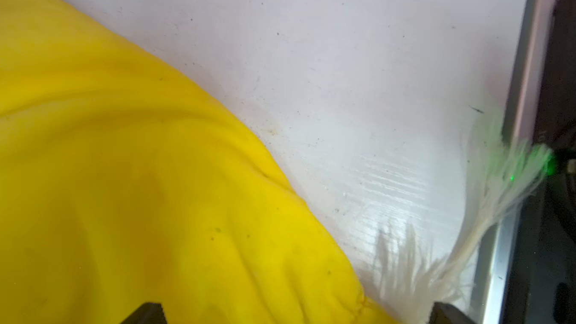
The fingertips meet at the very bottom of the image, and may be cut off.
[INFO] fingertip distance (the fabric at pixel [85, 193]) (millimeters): 100
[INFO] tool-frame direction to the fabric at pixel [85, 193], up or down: up
